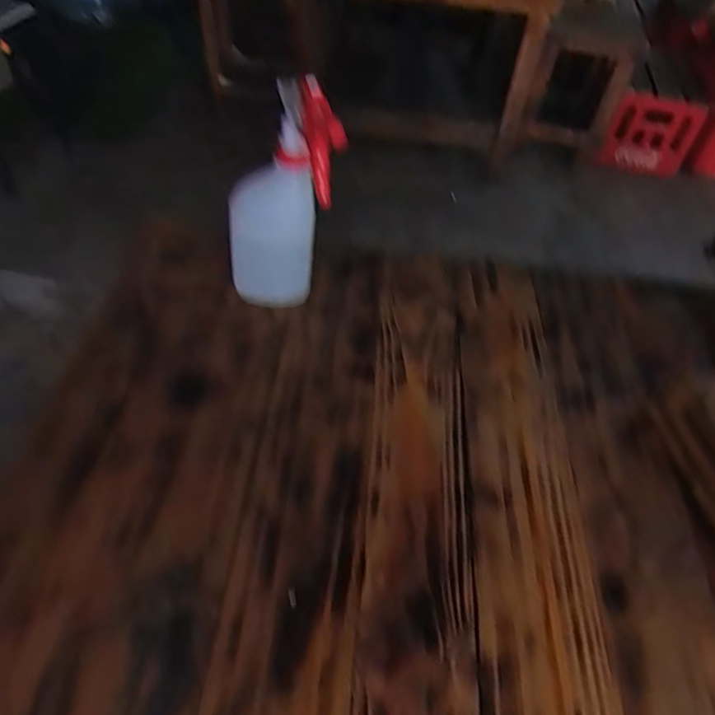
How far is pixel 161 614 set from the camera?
16.09 inches

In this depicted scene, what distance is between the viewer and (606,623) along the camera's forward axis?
1.414ft

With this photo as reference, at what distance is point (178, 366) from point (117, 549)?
186 millimetres

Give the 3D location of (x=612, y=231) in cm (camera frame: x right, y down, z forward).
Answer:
(91.2, -44.9, 211.3)

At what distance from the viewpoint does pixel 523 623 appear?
1.385 ft

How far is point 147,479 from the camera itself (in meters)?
0.473

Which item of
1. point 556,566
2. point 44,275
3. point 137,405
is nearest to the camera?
point 556,566

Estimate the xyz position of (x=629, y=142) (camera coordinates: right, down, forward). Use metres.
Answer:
(0.983, -0.777, 2.131)

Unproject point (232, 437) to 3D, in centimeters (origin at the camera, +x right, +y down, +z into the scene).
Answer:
(-10.6, 6.8, 50.0)

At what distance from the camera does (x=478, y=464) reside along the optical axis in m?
0.505

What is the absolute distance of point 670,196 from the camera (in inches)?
82.10

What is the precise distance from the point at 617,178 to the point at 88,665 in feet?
7.058

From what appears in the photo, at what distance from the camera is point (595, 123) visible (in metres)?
2.113

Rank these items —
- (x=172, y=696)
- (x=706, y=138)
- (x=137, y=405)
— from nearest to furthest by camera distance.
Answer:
(x=172, y=696) < (x=137, y=405) < (x=706, y=138)

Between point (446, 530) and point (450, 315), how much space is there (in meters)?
0.248

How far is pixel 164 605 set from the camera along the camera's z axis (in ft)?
1.352

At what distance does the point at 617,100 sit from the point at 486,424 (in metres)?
1.926

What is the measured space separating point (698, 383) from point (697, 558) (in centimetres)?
16.1

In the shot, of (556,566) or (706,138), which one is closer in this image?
(556,566)

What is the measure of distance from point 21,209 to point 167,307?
1067 millimetres

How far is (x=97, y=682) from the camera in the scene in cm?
37.7

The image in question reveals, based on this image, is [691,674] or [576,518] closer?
[691,674]

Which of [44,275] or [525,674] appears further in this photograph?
[44,275]
